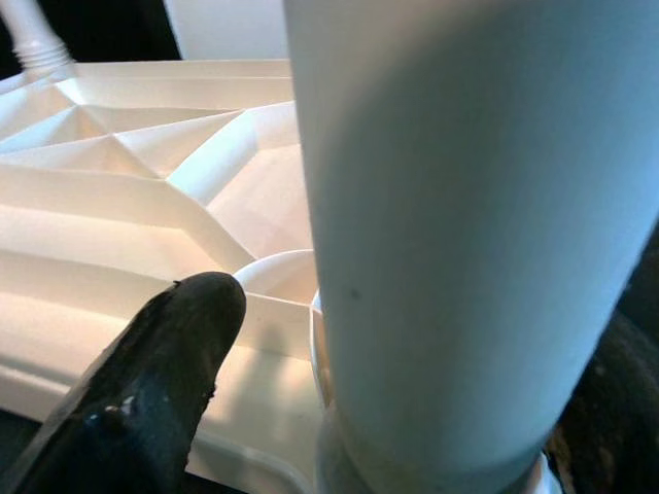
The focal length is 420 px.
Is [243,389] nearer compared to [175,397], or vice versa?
[175,397]

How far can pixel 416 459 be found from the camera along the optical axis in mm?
59

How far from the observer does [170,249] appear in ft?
0.66

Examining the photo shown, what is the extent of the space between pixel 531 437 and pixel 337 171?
0.05 meters

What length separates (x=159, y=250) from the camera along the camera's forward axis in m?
0.20

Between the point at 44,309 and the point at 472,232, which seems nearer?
the point at 472,232

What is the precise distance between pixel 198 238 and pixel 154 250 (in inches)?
0.85

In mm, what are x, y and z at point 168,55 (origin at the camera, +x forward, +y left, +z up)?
(439, 170, 198)

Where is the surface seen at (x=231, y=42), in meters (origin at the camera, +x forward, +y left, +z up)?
(0.424, 0.100, 0.204)

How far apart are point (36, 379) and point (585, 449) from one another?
6.45 inches

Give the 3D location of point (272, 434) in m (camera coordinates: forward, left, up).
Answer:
(0.121, 0.016, -0.056)

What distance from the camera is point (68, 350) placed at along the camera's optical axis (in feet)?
0.53

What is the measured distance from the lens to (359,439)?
0.211 feet

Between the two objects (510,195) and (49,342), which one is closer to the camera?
(510,195)

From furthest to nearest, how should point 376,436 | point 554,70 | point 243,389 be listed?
point 243,389, point 376,436, point 554,70

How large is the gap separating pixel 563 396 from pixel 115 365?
0.223 feet

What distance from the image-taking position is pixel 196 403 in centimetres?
7.3

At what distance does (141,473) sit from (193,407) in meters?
0.01

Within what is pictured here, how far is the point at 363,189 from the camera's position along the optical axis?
0.157ft

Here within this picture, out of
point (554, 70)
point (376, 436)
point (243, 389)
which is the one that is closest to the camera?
point (554, 70)

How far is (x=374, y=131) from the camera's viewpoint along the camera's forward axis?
0.144ft

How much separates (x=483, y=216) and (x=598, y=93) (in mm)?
15

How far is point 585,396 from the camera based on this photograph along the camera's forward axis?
2.55 inches
